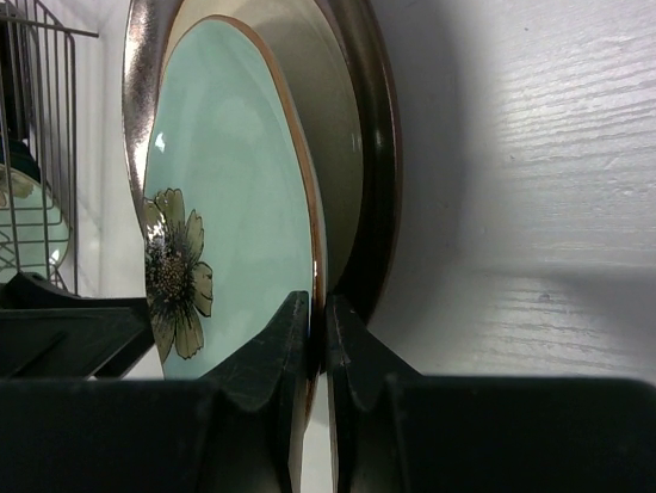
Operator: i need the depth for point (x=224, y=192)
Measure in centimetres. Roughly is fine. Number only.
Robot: 20
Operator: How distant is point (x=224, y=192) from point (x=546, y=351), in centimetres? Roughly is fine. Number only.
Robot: 13
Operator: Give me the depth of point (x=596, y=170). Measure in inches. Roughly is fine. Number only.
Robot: 5
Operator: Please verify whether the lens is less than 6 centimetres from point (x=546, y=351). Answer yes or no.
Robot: no
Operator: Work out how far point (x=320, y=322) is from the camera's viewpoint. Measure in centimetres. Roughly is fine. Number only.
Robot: 14
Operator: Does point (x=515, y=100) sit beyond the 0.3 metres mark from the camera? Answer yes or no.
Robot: no
